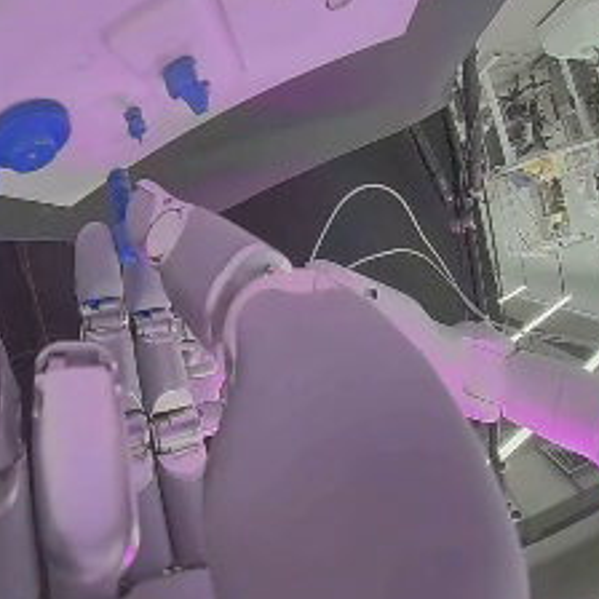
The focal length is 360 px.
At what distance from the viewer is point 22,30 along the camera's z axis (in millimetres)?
133

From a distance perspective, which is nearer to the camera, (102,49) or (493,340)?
(102,49)

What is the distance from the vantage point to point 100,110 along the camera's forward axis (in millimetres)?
234

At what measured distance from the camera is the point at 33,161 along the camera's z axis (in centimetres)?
20.4

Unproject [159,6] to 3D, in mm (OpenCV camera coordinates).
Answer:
(-73, -137, 173)

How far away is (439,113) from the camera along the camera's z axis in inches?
30.94

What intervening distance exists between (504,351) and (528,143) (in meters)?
3.653

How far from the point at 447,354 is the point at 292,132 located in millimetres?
315

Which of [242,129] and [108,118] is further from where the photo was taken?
[242,129]

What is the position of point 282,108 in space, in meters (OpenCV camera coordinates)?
(-0.016, -0.179, 0.405)

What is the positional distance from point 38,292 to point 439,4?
1020mm

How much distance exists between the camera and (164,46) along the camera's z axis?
0.206 metres

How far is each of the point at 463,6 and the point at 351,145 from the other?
0.381m

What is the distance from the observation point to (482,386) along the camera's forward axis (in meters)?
0.466

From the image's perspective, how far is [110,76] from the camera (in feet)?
0.680

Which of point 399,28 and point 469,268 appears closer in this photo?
point 399,28

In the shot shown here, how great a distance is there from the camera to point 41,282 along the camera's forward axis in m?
0.828
